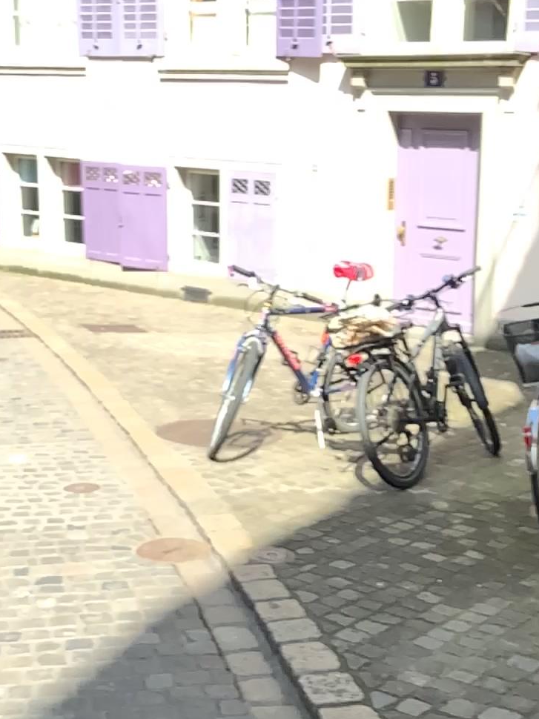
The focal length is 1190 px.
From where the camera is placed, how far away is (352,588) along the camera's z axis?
4.37 m

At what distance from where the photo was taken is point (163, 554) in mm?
4753

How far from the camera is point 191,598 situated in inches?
168

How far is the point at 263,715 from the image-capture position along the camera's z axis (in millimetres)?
3384

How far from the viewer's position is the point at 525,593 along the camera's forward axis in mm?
4370

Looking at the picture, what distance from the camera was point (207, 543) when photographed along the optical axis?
4.88 m

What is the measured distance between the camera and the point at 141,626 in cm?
404

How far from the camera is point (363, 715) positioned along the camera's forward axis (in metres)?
3.36
